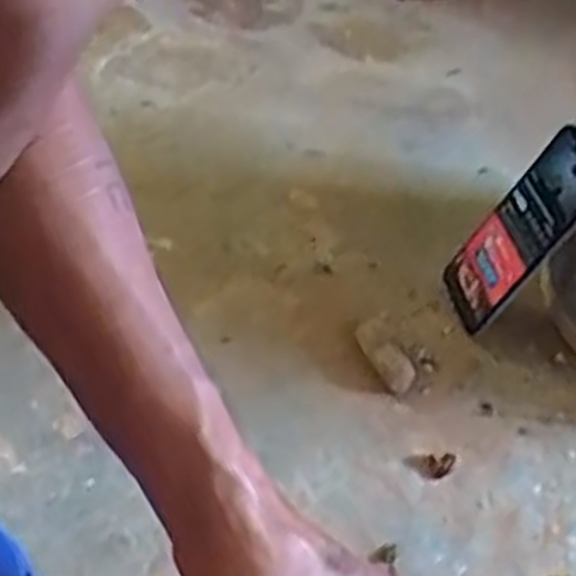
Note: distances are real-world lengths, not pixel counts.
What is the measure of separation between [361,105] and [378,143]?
0.233ft

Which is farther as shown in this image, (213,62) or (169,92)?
(213,62)

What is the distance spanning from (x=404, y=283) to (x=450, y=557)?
0.234 m

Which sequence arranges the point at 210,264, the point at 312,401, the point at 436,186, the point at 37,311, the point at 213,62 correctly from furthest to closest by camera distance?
the point at 213,62
the point at 436,186
the point at 210,264
the point at 312,401
the point at 37,311

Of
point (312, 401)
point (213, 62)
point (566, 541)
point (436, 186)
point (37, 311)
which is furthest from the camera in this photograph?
point (213, 62)

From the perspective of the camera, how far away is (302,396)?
68.0cm

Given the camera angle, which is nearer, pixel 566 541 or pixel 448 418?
pixel 566 541

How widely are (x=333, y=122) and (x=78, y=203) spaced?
1.814 feet

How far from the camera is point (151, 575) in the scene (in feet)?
1.800

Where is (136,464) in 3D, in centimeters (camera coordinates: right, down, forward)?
(-6.9, 8.1, 44.0)

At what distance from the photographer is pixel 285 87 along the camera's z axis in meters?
0.986

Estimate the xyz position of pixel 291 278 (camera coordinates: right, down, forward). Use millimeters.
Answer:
(3, -7, 768)

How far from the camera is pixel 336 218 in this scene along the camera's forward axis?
82.0 cm

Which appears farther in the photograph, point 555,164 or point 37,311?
point 555,164

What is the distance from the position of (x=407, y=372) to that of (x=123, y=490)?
21.5cm

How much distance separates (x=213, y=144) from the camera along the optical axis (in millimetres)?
892

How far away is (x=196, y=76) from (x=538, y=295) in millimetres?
427

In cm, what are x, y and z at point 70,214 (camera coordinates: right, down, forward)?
(-9.9, -3.3, 43.1)

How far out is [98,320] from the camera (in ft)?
1.410

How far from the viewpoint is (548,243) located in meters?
0.680

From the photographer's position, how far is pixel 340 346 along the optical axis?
0.702m

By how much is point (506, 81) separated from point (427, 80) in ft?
0.403

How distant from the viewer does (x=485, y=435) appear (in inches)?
26.84
